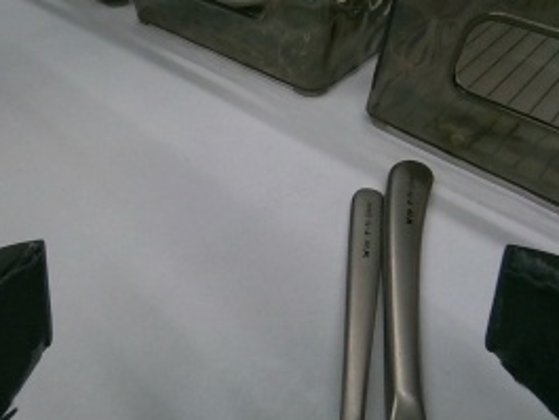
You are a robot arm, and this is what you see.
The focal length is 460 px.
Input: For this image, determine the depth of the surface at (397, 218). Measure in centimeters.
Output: 18 cm.
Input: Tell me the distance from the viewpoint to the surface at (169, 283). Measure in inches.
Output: 6 in.
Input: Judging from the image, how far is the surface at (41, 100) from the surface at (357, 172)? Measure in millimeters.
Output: 170 mm.
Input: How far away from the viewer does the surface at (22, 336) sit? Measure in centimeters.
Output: 7 cm.
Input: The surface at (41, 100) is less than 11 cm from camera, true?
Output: No.
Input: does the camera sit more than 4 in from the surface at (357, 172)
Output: Yes.
